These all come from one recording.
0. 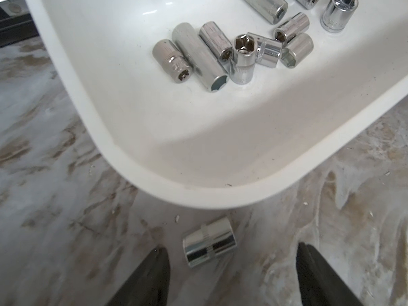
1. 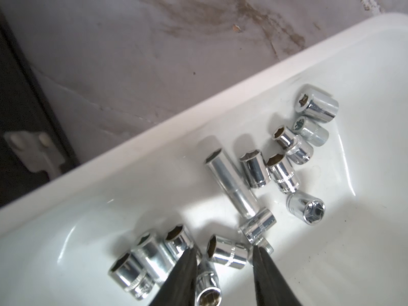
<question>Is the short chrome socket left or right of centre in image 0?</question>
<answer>right</answer>
